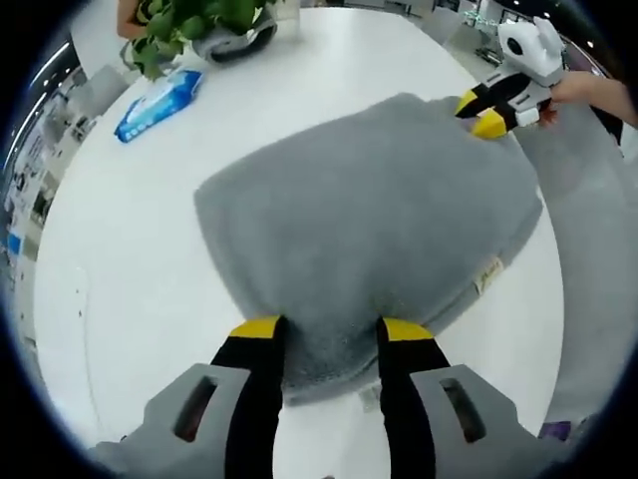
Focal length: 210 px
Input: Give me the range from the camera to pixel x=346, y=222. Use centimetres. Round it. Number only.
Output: 13
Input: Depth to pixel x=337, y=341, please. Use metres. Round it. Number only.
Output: 0.11
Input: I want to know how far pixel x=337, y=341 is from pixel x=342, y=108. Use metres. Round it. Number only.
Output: 0.23
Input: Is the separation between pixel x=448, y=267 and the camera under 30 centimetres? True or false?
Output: true
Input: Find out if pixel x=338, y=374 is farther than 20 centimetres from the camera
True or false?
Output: false
